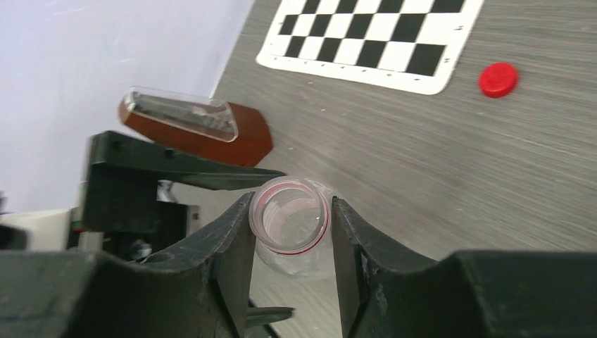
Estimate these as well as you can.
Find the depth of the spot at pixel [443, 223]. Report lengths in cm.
Its depth is about 29.7 centimetres.
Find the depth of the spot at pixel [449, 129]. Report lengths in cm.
Its depth is about 31.1 centimetres.
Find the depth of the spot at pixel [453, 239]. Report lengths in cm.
Its depth is about 28.8 centimetres.
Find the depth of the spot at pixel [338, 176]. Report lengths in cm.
Its depth is about 38.6 centimetres.
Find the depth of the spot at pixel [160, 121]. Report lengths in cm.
Its depth is about 37.3 centimetres.
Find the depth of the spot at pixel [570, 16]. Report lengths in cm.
Its depth is about 26.6 centimetres.
